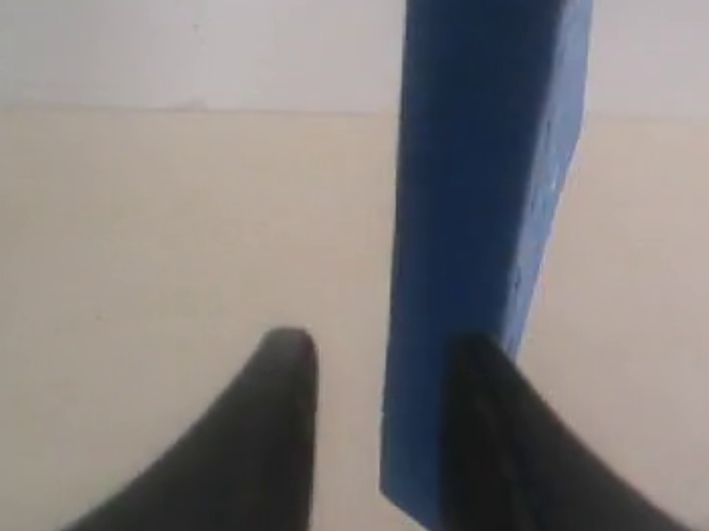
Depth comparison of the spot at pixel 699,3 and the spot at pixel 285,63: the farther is the spot at pixel 699,3.
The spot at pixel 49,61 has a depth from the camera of 583 mm.
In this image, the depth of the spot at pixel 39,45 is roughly 573 mm.
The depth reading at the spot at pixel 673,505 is 565 mm.
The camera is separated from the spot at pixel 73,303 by 534 mm.
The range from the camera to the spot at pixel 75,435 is 477 mm.
